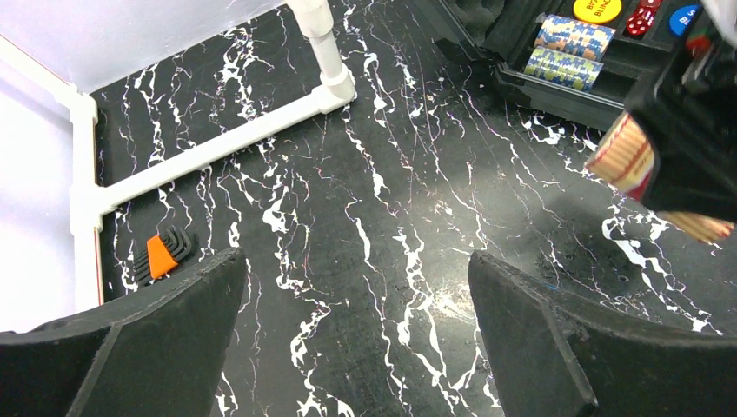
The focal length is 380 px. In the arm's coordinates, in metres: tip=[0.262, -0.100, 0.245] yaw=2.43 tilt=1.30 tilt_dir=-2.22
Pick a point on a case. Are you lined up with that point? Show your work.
Case: at (487, 29)
Where the gripper would land, going straight down: (411, 328)
Error right in the picture ≈ 0.102 m
Error up in the picture ≈ 0.292 m
Picture right, in the arm's axes = (cos(yaw), sin(yaw)) = (cos(2.43), sin(2.43)) = (-0.757, 0.653)
Picture up, in the arm's axes = (-sin(yaw), cos(yaw)) = (-0.653, -0.757)
Move = error right × picture right + error up × picture up = 0.102 × (-0.757, 0.653) + 0.292 × (-0.653, -0.757) = (-0.268, -0.154) m
Goal = tip + move = (0.262, -0.100) + (-0.268, -0.154) = (-0.006, -0.254) m
Length of the move = √((-0.268)² + (-0.154)²) = 0.309 m
Lined up (within 0.02 m)? 0.309 ≥ 0.02, so no
